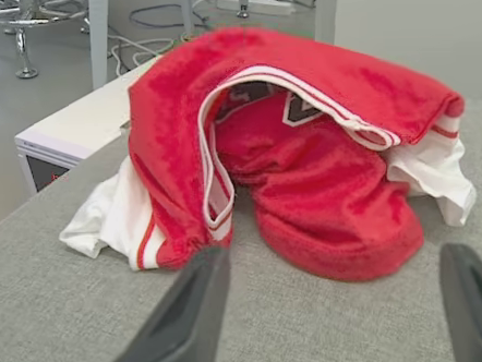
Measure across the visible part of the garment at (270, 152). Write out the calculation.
Real size ≈ 17.9 cm
Edges: (129, 145), (458, 162)
Size in the image = √((458 - 129)² + (162 - 145)²) = 329 px
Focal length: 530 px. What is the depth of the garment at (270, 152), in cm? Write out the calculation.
Depth = focal length · real size / size in the image = 530 · 17.9 / 329 = 28.8 cm
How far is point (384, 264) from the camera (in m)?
0.258
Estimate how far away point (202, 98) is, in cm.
26.5
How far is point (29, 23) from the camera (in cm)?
122.3
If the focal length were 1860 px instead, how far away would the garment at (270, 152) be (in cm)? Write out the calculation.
Depth = focal length · real size / size in the image = 1860 · 17.9 / 329 = 101.2 cm
